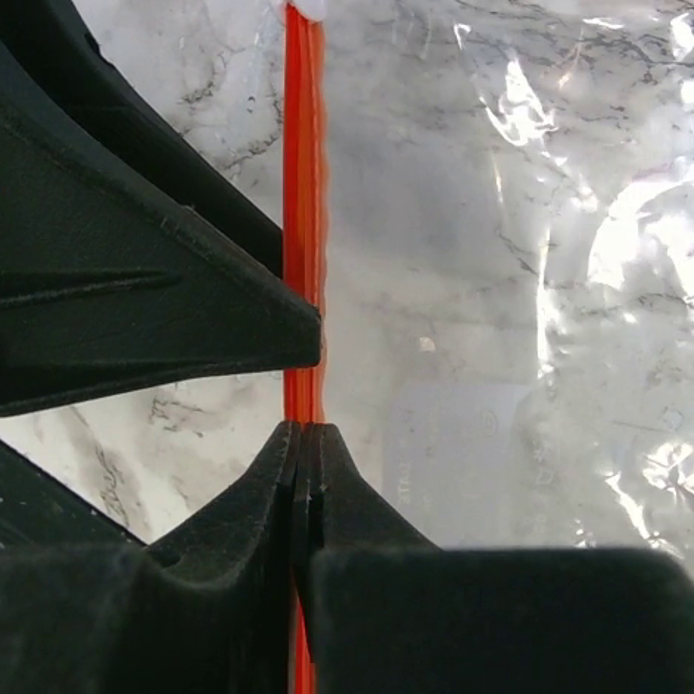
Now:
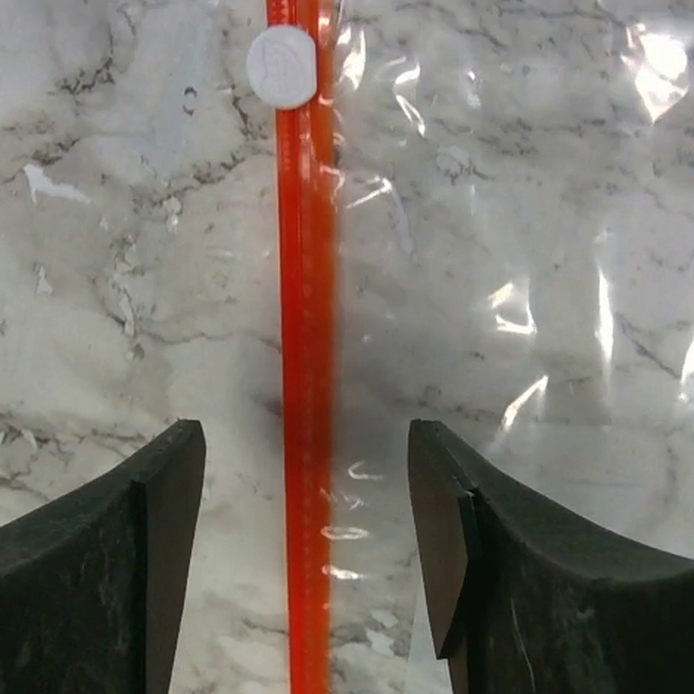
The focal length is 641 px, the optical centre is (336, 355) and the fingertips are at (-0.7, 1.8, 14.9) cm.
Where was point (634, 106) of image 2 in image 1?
[505, 95]
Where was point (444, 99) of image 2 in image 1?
[391, 96]
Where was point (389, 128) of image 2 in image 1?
[360, 115]
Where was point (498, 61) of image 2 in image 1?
[422, 71]
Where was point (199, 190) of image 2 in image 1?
[251, 159]
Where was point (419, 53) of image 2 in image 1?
[377, 70]
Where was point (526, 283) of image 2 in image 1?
[445, 216]
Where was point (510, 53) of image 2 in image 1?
[429, 66]
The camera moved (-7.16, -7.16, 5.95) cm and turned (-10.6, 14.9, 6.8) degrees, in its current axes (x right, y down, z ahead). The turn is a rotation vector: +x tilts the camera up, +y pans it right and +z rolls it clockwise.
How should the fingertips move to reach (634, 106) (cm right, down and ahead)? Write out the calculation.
Match in image 1: (505, 95)
Lens distortion: small
Corrected for the turn = (505, 95) rotated by (10.6, -14.9, -6.8) degrees = (301, -56)
Disparity in x = 301 - 634 = -333 px
Pixels from centre = 301 - 336 = -35 px
Depth = (focal length * move right - pixels from centre * move ahead) / disparity = (641 * (-7.16) - (-35) * 5.95) / (-333) = (-4589.56 - (-208.25)) / (-333) = -4381.31 / (-333) = 13.2 cm
Right of the camera = (x - centre x) * depth / focal length = (634 - 336) * 13.2 / 641 = 6.1 cm
Down from the camera = (y - centre y) * depth / focal length = (106 - 355) * 13.2 / 641 = -5.1 cm
From the fingertips = (right, down, depth) - fingertips = (6.1, -5.1, 13.2) - (-0.7, 1.8, 14.9) = (6.8, -6.9, -1.7) cm
Between the fingers? no
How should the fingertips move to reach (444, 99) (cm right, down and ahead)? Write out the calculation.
Match in image 1: (391, 96)
Lens distortion: small
Corrected for the turn = (391, 96) rotated by (10.6, -14.9, -6.8) degrees = (177, -57)
Disparity in x = 177 - 444 = -267 px
Pixels from centre = 177 - 336 = -159 px
Depth = (focal length * move right - pixels from centre * move ahead) / disparity = (641 * (-7.16) - (-159) * 5.95) / (-267) = (-4589.56 - (-946.05)) / (-267) = -3643.51 / (-267) = 13.6 cm
Right of the camera = (x - centre x) * depth / focal length = (444 - 336) * 13.6 / 641 = 2.3 cm
Down from the camera = (y - centre y) * depth / focal length = (99 - 355) * 13.6 / 641 = -5.4 cm
From the fingertips = (right, down, depth) - fingertips = (2.3, -5.4, 13.6) - (-0.7, 1.8, 14.9) = (3.0, -7.2, -1.3) cm
Between the fingers? no
